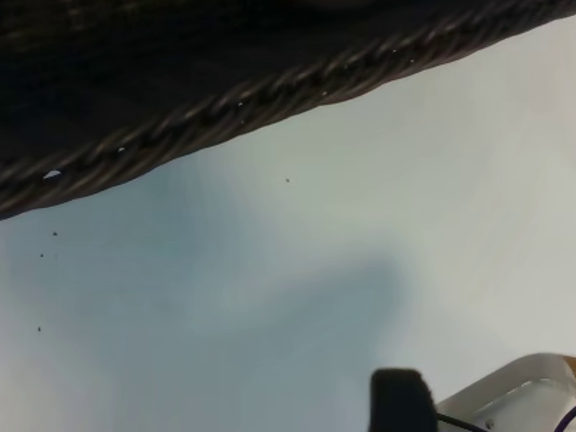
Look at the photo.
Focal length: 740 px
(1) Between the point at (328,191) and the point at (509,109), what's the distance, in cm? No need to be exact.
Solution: Somewhere around 12 cm.
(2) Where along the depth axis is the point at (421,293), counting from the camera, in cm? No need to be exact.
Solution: It's 38 cm away.
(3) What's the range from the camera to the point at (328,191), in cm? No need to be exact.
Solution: The depth is 36 cm.
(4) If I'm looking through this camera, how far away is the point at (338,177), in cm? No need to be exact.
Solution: About 36 cm from the camera.
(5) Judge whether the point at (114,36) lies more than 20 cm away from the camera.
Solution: yep
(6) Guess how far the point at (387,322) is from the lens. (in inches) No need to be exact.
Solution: Maybe 15 in.
